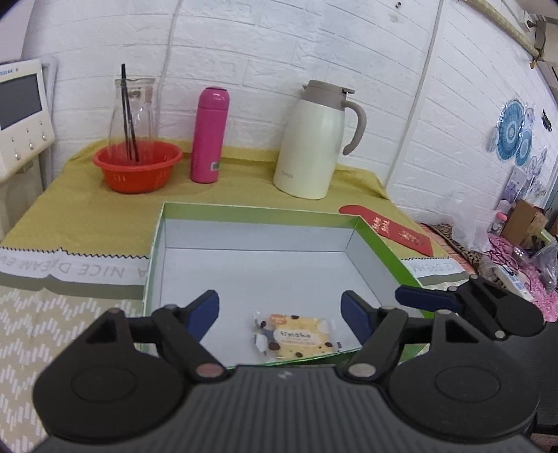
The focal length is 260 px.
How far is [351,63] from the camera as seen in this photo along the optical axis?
0.546 meters

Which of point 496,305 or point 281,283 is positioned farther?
point 281,283

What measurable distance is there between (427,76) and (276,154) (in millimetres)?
528

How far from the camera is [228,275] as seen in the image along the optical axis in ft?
1.029

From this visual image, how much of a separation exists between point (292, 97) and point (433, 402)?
63.6cm

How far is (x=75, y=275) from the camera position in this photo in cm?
23.3

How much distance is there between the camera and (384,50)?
536 mm

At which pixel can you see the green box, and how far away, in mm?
(380,244), 341 mm

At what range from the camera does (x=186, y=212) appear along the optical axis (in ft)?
0.994

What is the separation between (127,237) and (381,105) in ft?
2.249

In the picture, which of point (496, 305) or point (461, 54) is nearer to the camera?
point (496, 305)

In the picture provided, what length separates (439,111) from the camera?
67.8 centimetres

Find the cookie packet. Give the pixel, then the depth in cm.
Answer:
(296,338), 23.6 cm

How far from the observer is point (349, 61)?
54.1cm

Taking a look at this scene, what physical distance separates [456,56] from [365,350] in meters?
0.960

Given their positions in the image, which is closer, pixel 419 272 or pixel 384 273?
pixel 384 273

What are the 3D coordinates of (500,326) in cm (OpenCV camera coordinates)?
(14.1, 6.3, 11.9)

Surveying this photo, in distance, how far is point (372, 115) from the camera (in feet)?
2.109

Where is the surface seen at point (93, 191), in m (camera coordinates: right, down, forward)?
(-0.367, -0.076, 0.388)
